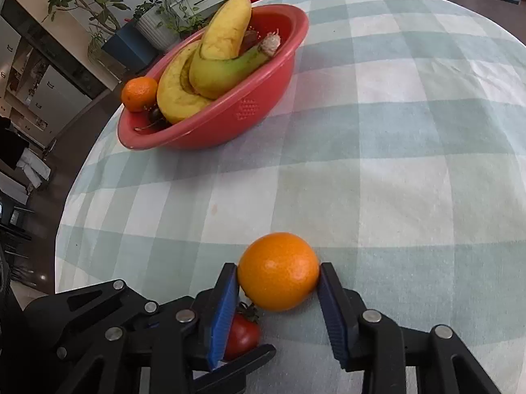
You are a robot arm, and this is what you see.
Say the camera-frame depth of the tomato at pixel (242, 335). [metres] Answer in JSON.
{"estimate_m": 0.108}

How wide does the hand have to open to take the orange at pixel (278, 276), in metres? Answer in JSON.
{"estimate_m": 0.037}

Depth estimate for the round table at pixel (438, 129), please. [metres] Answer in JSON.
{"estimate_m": 0.126}

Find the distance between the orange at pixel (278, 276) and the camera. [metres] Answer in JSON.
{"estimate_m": 0.101}

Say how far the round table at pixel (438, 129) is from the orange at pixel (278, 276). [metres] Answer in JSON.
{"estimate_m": 0.130}

